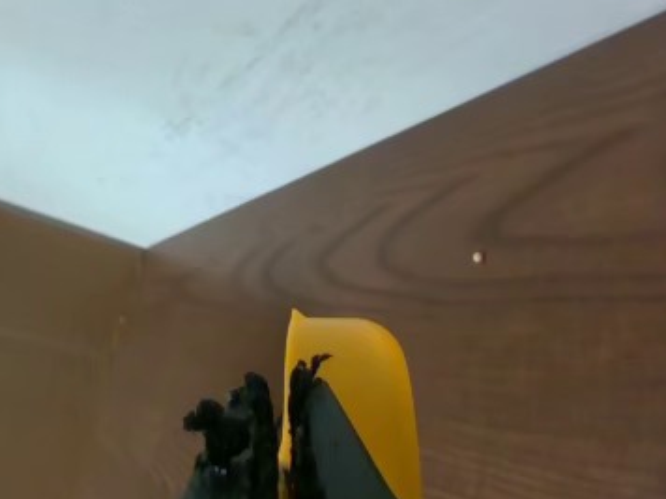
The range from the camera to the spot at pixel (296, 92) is 483 millimeters.
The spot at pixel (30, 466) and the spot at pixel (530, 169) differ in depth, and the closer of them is the spot at pixel (530, 169).
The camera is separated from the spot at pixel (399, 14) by 368 millimeters.
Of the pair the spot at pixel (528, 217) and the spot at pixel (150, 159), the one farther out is the spot at pixel (150, 159).
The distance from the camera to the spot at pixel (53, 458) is 1049 millimeters.
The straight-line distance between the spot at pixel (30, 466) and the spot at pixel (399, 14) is 1018 millimeters.
